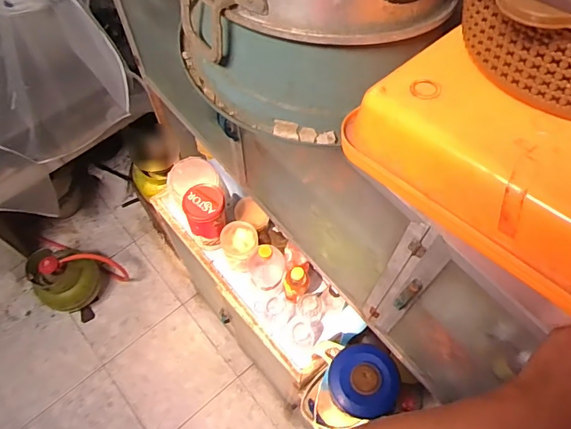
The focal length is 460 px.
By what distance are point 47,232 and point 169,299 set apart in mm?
769

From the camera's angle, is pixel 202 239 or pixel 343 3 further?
pixel 202 239

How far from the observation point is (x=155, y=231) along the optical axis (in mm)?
2217

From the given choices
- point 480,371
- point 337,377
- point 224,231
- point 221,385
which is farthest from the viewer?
point 221,385

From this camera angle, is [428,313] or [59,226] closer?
[428,313]

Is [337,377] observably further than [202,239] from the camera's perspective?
No

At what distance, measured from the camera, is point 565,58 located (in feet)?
0.922

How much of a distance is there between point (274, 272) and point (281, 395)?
2.935ft

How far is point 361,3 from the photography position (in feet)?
1.202

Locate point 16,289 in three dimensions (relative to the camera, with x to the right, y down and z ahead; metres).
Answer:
(-1.332, 0.370, 2.278)

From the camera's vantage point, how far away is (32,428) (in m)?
1.879

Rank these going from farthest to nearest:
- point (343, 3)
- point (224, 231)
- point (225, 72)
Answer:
point (224, 231) > point (225, 72) > point (343, 3)

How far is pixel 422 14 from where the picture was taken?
0.394 metres

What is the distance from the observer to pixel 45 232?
2340 millimetres

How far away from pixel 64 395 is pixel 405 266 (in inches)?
76.05

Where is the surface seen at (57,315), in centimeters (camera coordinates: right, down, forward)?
(-103.7, 45.8, 209.8)

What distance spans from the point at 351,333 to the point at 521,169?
0.895 meters

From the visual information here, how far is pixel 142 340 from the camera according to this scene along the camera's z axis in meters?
1.991

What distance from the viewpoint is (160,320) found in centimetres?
209.5

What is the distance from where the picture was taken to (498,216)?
1.012 ft

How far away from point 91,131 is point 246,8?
5.177 ft

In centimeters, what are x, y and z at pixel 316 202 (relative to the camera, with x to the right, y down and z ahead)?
(4.3, -1.6, 63.8)

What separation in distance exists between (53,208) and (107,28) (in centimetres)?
80.4
